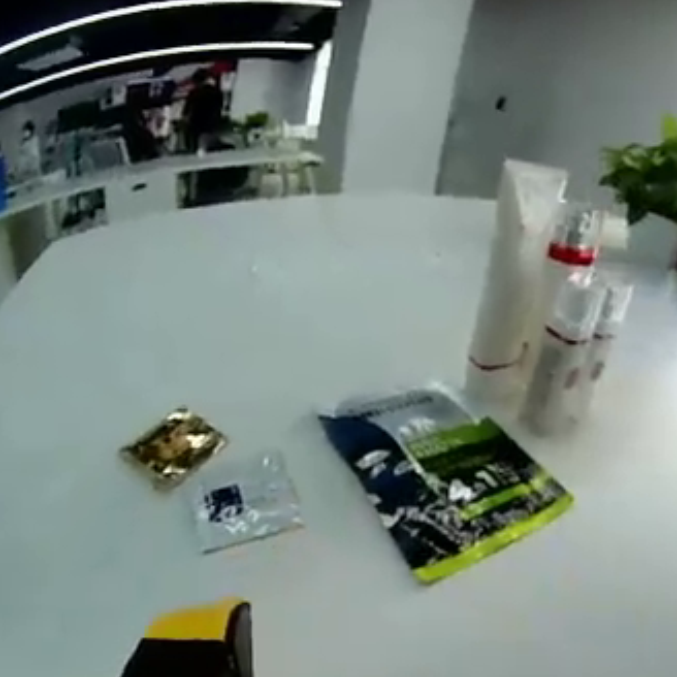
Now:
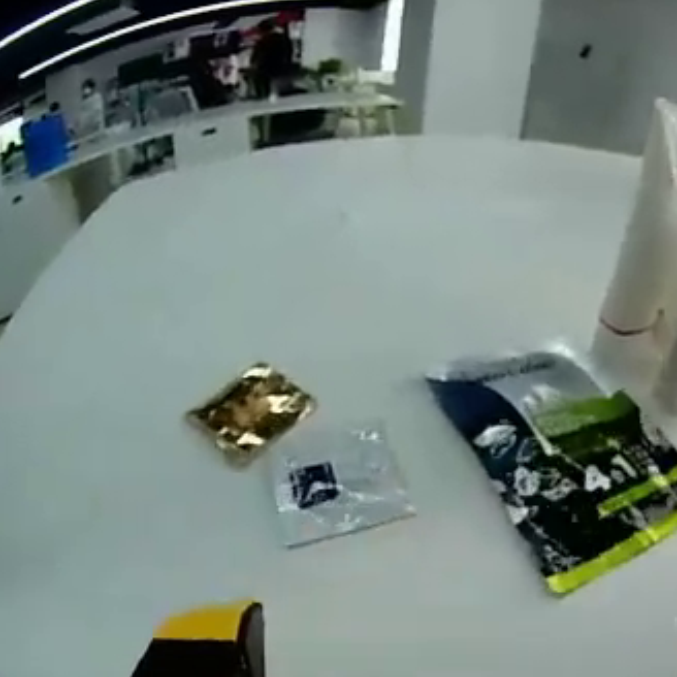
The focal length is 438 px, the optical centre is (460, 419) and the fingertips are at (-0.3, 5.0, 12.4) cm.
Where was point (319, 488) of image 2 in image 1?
[227, 507]
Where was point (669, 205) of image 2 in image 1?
[521, 250]
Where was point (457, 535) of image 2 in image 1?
[339, 540]
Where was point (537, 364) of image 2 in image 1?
[416, 400]
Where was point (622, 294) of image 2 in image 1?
[485, 333]
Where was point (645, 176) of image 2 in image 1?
[498, 226]
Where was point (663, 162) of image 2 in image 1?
[513, 212]
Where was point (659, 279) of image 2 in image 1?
[518, 317]
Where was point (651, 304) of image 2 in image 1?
[513, 340]
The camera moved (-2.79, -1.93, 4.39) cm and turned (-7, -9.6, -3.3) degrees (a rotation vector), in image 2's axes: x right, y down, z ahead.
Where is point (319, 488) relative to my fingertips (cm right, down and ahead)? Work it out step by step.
Match in image 1: (227, 507)
Lens distortion: too large to triangulate
Estimated depth ≈ 20.3 cm
Right of the camera ≈ -6.9 cm
Down from the camera ≈ 3.4 cm
From the fingertips = (right, down, depth) - fingertips = (-6.9, 3.4, 20.3) - (-0.3, 5.0, 12.4) = (-6.6, -1.6, 7.9) cm
Between the fingers? no
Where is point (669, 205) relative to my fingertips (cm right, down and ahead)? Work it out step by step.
Match in image 1: (521, 250)
Lens distortion: too large to triangulate
Estimated depth ≈ 20.8 cm
Right of the camera ≈ 12.0 cm
Down from the camera ≈ -12.3 cm
From the fingertips = (right, down, depth) - fingertips = (12.0, -12.3, 20.8) - (-0.3, 5.0, 12.4) = (12.3, -17.3, 8.4) cm
Between the fingers? no
